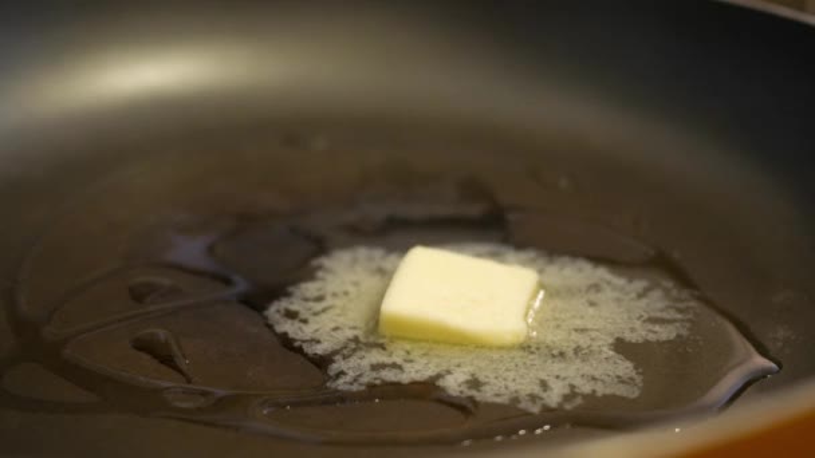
The span of the pat of butter along its longest direction is 3.3 centimeters.
The z-distance from the camera to the pat of butter is 35.1 centimeters.
